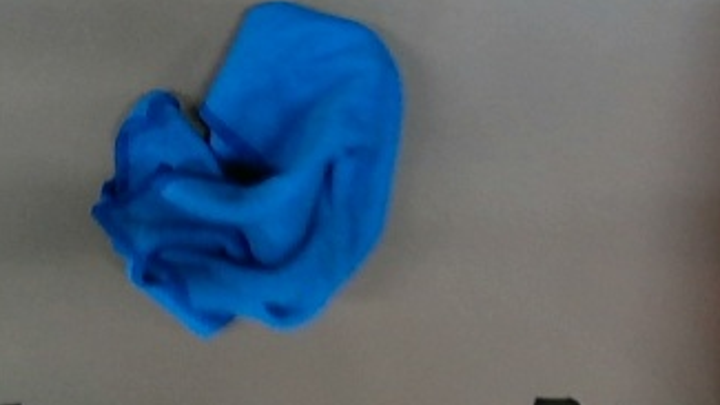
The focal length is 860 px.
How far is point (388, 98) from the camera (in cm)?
34.7
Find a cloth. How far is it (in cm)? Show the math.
Position in the image: (251, 217)
Edge pixels: (154, 297), (372, 35)
Size in pixels = √((372 - 154)² + (297 - 35)²) = 341 px
True size ≈ 14.0 cm
Distance from the camera = focal length × true size / size in pixels = 860 × 14.0 / 341 = 35.3 cm
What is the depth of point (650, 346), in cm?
39.7
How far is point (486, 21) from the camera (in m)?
0.37
